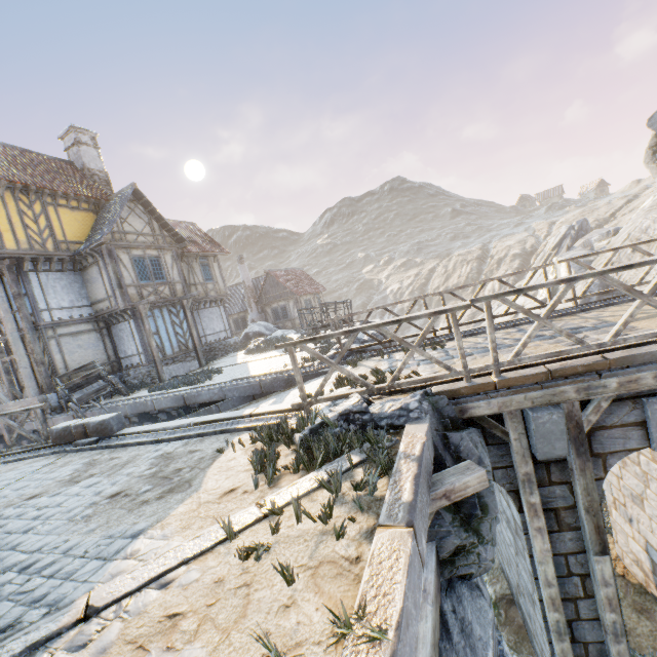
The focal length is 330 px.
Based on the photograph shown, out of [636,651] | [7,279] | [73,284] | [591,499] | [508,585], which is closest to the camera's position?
[591,499]

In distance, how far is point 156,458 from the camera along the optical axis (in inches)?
221

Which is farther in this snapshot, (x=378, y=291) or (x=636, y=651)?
(x=378, y=291)

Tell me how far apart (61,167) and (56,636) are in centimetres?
2214

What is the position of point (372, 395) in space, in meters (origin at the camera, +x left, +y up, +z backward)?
(-0.73, -1.12, -5.47)

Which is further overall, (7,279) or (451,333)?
(7,279)

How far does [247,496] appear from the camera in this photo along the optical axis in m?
3.63

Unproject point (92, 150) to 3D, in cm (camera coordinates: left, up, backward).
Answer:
(1360, 1028, -1897)

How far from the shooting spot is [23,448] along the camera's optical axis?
8445mm

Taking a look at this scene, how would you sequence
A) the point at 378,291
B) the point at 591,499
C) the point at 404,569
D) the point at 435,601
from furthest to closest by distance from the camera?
1. the point at 378,291
2. the point at 591,499
3. the point at 435,601
4. the point at 404,569

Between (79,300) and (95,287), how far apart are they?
98cm

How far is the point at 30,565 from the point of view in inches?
134

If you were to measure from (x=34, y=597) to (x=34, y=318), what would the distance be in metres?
15.7

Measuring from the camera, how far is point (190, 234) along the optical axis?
22.9 meters

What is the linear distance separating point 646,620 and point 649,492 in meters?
2.87

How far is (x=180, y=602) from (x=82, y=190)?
66.7ft

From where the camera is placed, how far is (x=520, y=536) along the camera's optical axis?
5289 millimetres

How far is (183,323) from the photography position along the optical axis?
60.8 feet

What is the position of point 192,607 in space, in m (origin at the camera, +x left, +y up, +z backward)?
(0.97, -1.98, -2.34)

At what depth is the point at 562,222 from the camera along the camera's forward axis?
5562 centimetres

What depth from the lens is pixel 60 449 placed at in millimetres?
7688

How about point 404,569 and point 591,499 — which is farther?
point 591,499

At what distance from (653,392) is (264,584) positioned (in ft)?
17.8
